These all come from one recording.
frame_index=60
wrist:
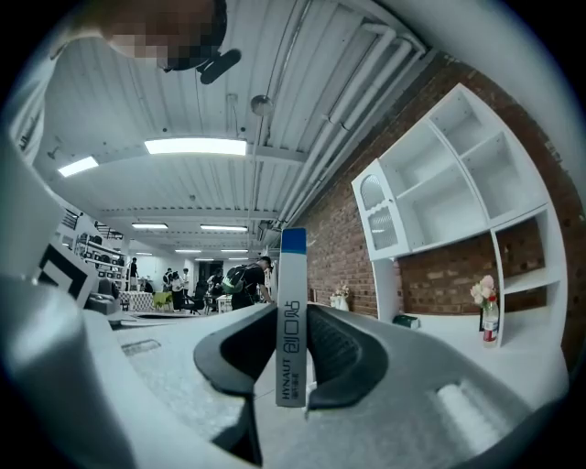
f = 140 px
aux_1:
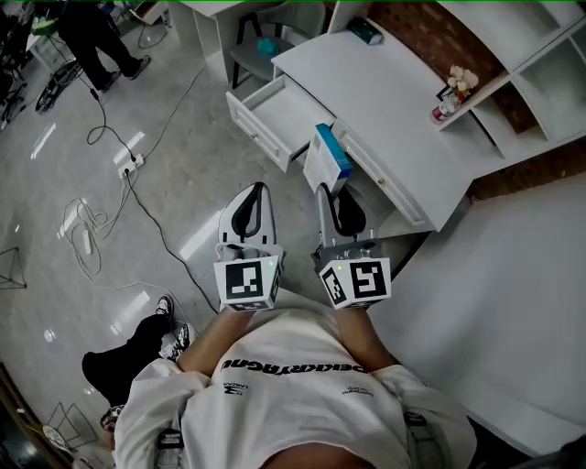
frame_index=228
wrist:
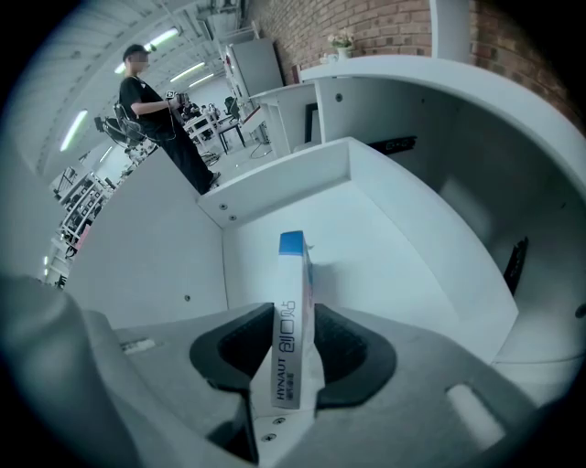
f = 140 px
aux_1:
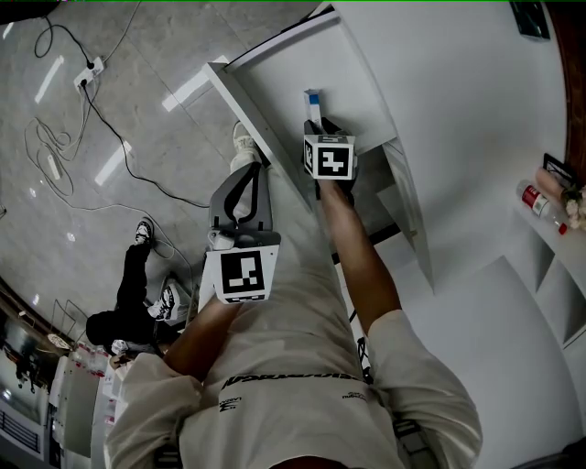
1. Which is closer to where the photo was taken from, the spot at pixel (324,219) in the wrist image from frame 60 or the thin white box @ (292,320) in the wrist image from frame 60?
the thin white box @ (292,320) in the wrist image from frame 60
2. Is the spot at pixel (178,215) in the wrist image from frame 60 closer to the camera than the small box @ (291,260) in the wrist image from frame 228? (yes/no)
no
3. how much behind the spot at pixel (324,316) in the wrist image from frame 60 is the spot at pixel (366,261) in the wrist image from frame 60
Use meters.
1.22 meters
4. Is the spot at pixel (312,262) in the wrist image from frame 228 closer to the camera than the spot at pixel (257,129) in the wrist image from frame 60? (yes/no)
yes
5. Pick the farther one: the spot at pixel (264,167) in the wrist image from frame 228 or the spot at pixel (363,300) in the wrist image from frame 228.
the spot at pixel (264,167) in the wrist image from frame 228
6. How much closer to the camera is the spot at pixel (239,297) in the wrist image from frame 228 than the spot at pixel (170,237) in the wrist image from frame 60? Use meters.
3.43 meters
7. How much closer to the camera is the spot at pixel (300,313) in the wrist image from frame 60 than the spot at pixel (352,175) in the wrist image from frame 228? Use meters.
0.15 meters
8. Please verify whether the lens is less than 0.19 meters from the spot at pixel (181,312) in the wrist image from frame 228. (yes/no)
yes
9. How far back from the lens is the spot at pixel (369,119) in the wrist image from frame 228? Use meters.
0.21 meters
